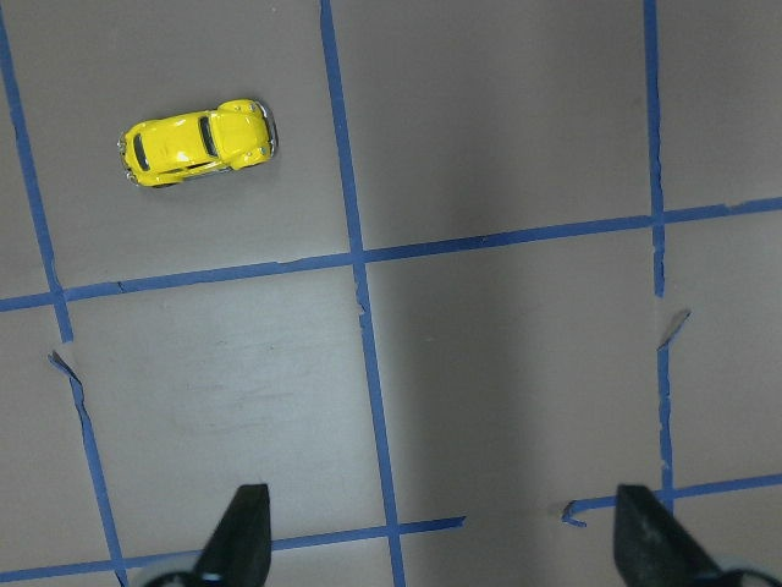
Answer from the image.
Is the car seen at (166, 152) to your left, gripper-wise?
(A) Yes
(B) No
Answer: A
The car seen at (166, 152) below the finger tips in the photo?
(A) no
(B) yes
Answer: A
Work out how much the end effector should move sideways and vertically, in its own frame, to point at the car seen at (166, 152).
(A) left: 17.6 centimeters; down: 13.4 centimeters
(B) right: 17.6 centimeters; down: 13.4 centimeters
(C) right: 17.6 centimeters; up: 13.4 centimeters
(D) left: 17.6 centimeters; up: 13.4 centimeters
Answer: D
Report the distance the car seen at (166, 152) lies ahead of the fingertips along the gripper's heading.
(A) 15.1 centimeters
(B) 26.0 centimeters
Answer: B
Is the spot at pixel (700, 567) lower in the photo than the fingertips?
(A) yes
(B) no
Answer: A
